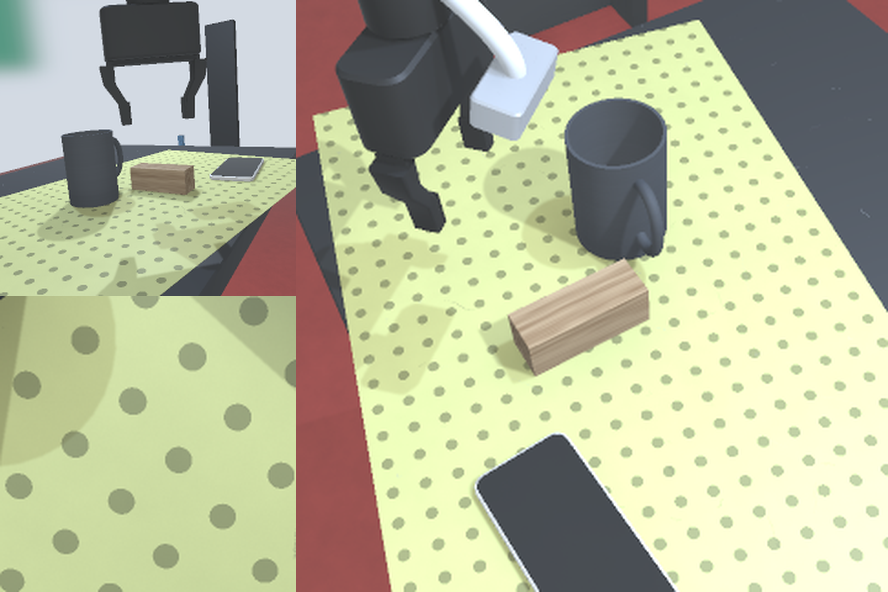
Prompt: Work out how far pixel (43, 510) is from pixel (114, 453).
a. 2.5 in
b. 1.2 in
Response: b

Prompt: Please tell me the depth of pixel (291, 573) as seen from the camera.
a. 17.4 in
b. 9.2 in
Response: b

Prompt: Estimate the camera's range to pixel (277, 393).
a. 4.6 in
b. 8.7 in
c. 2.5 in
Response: b

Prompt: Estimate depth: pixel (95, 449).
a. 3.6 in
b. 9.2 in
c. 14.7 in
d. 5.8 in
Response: b

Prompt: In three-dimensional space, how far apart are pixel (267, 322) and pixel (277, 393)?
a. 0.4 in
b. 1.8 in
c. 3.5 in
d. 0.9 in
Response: d

